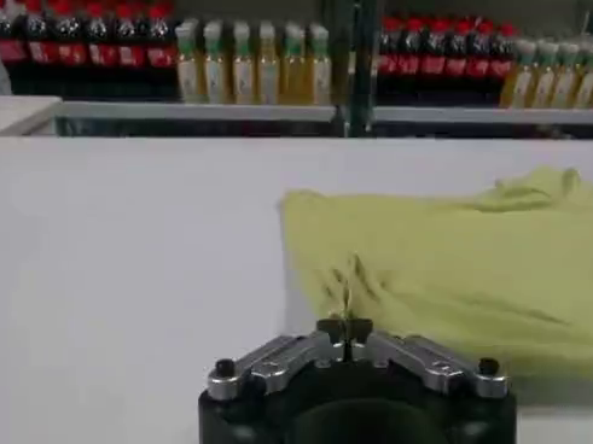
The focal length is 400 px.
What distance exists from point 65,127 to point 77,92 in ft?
0.902

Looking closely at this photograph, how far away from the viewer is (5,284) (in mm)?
323

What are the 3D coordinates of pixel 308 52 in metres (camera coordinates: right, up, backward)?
(0.036, 0.477, -1.125)

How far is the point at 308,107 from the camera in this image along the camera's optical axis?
45.22 inches

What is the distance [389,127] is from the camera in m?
1.394

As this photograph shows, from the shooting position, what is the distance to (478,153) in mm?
648

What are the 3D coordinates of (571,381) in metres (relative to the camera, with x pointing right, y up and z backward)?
(0.160, -0.093, -0.220)

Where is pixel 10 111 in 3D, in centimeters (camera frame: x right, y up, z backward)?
(-53.2, 20.6, -77.4)

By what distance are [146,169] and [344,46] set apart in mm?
722

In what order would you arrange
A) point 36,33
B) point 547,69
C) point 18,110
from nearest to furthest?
point 18,110, point 36,33, point 547,69

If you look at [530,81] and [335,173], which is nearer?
[335,173]

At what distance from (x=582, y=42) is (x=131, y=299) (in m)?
1.508

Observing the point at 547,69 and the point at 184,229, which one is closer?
the point at 184,229

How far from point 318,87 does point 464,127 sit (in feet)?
1.997

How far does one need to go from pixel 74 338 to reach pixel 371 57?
962 millimetres

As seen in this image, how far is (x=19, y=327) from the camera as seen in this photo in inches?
11.14

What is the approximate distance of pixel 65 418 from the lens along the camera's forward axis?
0.734 ft

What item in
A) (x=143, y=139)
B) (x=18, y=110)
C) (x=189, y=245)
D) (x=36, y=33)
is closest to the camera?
(x=189, y=245)

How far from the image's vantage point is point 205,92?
44.57 inches

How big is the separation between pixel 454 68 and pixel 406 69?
0.149m

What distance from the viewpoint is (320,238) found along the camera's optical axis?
1.218 ft

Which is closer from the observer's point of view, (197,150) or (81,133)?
(197,150)

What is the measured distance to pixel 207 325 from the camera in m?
0.289
